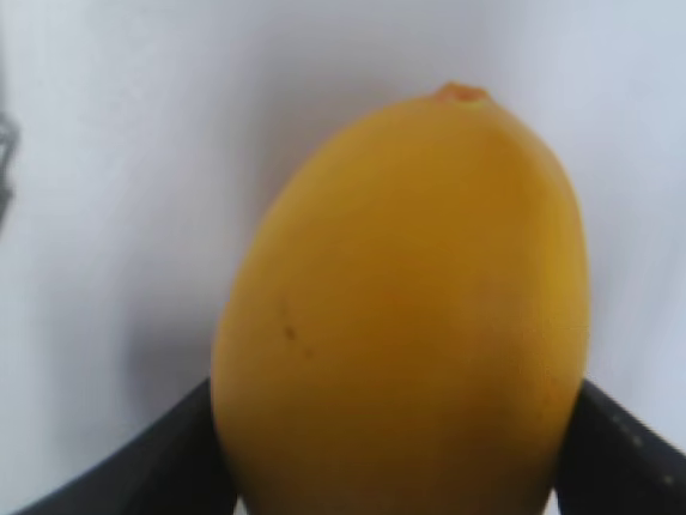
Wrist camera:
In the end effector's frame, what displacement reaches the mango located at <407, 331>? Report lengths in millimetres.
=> right 1 mm, up 38 mm and back 27 mm
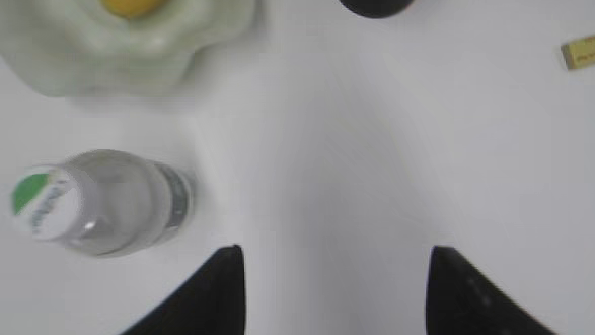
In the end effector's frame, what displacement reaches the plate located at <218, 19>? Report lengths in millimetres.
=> left 79 mm, up 34 mm and forward 259 mm
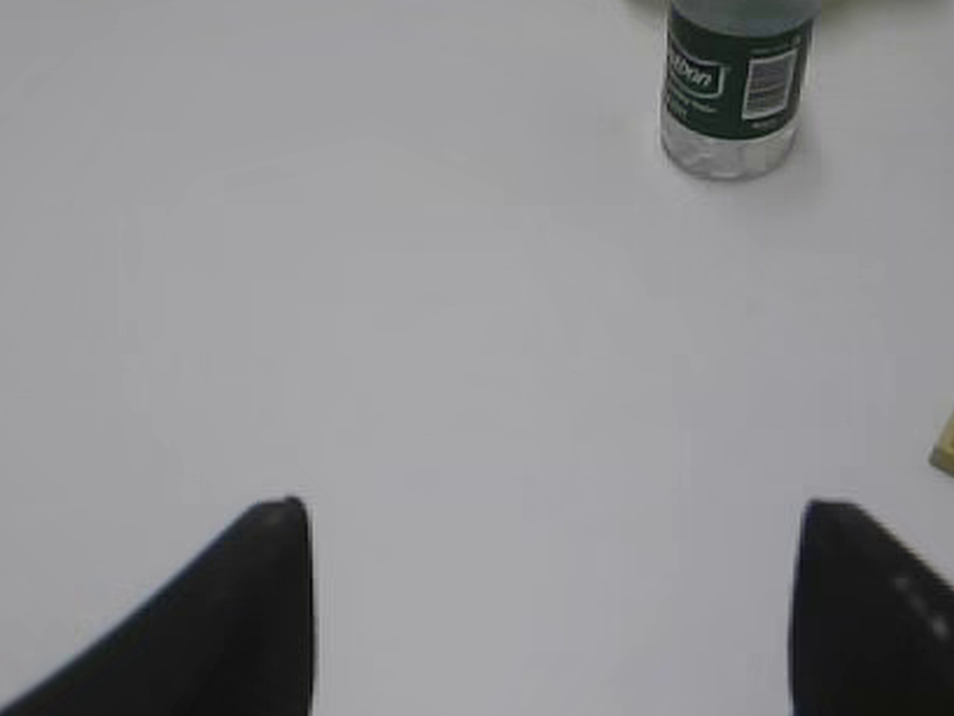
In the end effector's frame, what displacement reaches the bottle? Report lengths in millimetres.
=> right 76 mm, up 9 mm and forward 340 mm
